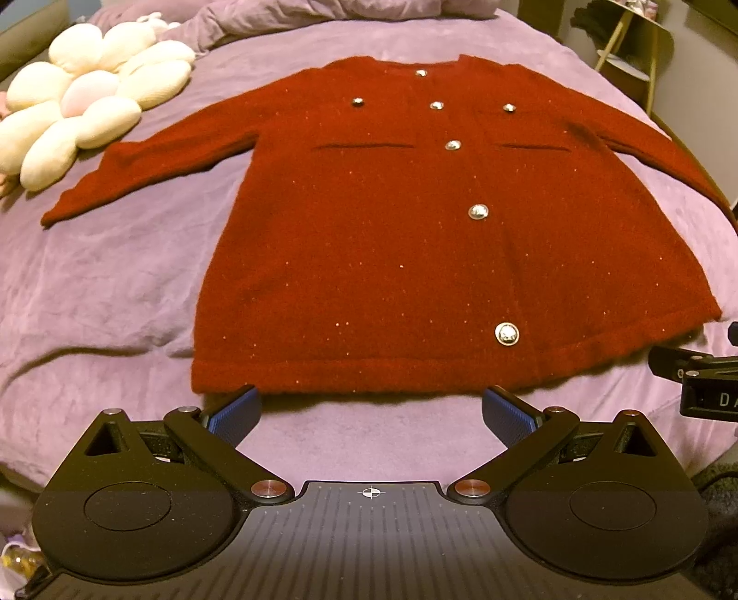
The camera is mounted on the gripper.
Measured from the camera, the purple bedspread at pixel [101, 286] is 28 cm away.
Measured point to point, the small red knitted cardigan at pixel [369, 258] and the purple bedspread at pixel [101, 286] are 28 cm apart.
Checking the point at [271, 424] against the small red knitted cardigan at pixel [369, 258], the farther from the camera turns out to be the small red knitted cardigan at pixel [369, 258].
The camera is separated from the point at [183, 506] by 5 cm.
